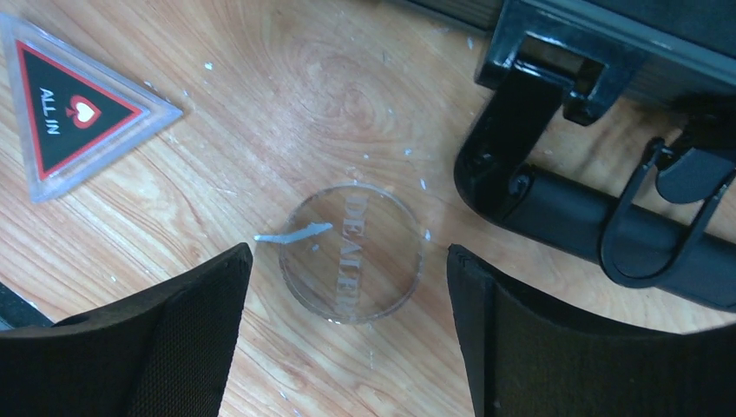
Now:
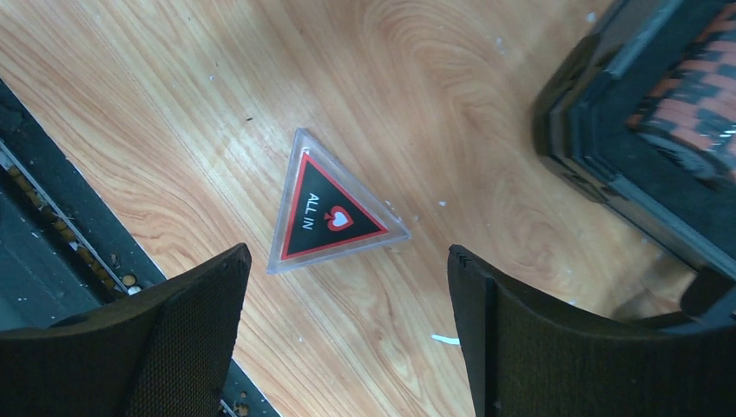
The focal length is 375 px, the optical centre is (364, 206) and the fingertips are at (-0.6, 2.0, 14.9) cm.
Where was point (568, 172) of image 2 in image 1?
out of view
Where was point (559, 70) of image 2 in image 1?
out of view
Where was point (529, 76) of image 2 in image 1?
out of view
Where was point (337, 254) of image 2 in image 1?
[102, 156]
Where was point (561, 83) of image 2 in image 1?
out of view
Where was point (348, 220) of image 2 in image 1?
[93, 110]
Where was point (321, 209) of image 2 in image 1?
[60, 106]
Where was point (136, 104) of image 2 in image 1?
out of view
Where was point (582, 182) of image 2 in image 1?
out of view
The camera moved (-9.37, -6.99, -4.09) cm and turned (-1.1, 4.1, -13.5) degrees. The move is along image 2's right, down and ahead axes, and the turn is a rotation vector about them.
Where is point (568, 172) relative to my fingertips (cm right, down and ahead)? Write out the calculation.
In image 1: out of view, so can't triangulate
Estimated depth: about 14.4 cm
Right of the camera = (x - centre x) * depth / focal length = (568 - 364) * 14.4 / 375 = 7.8 cm
Down from the camera = (y - centre y) * depth / focal length = (172 - 206) * 14.4 / 375 = -1.3 cm
Offset = (right, down, depth) - fingertips = (7.8, -1.3, 14.4) - (-0.6, 2.0, 14.9) = (8.4, -3.3, -0.5) cm
Between the fingers? no
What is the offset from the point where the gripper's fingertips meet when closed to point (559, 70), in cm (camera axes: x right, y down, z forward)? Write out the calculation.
In image 1: out of view, so can't triangulate
Estimated depth: about 15.5 cm
Right of the camera = (x - centre x) * depth / focal length = (559 - 364) * 15.5 / 375 = 8.1 cm
Down from the camera = (y - centre y) * depth / focal length = (70 - 206) * 15.5 / 375 = -5.6 cm
Offset = (right, down, depth) - fingertips = (8.1, -5.6, 15.5) - (-0.6, 2.0, 14.9) = (8.7, -7.6, 0.6) cm
Between the fingers? no
